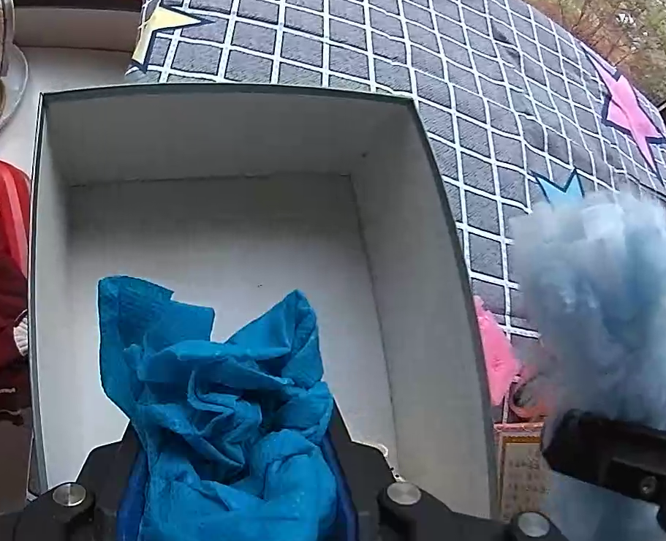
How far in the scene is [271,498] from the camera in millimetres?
79

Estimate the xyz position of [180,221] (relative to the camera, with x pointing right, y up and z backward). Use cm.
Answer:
(-9.6, 3.2, -27.2)

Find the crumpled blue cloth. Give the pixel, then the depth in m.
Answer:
(223, 440), 0.086 m

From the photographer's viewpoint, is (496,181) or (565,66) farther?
(565,66)

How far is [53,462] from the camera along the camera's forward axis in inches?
5.43

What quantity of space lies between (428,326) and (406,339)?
0.027m

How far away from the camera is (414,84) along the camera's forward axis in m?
0.387

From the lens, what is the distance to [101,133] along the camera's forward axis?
20.7cm

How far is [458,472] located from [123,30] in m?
1.031

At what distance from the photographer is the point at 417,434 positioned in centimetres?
26.0

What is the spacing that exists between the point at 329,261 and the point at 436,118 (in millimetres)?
183

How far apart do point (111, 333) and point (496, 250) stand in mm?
337

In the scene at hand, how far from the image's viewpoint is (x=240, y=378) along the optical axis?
92 millimetres

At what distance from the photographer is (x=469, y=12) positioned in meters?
0.470

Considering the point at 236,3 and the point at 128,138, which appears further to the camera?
the point at 236,3

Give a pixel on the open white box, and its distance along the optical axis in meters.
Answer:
(420, 178), 0.247 meters

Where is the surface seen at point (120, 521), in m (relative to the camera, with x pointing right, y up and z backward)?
(-0.035, -0.045, -0.064)

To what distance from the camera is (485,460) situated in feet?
0.664
